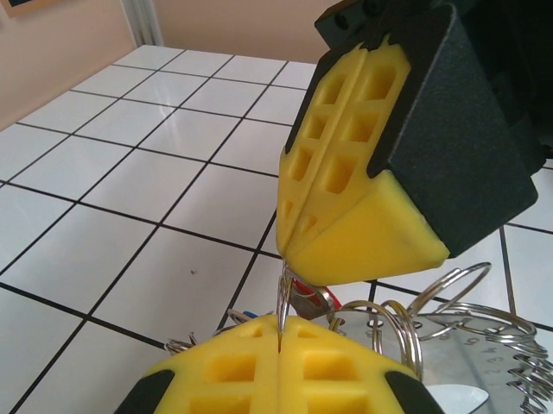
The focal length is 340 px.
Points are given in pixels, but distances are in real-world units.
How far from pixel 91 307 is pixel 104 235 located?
76 millimetres

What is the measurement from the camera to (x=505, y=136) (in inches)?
3.20

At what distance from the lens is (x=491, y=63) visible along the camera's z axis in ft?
0.296

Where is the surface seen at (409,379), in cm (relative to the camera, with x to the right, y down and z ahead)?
(2.5, 3.1, 6.2)

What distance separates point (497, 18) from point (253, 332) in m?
0.096

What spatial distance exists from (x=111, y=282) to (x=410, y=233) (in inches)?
10.50

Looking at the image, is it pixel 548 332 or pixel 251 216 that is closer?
pixel 548 332

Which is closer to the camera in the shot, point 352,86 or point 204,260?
point 352,86

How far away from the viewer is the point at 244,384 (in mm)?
61

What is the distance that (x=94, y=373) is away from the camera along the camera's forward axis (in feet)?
0.750

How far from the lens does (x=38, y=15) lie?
1.649ft

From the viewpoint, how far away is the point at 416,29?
7.7cm

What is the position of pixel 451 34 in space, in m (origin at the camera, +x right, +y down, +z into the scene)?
(0.036, -0.036, 0.069)

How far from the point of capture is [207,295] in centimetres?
26.8

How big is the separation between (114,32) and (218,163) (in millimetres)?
445

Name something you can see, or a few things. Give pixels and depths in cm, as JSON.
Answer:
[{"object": "white tiles", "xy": [130, 172], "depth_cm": 38.0}]

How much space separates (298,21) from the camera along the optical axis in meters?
0.585

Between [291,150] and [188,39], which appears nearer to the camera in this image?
[291,150]
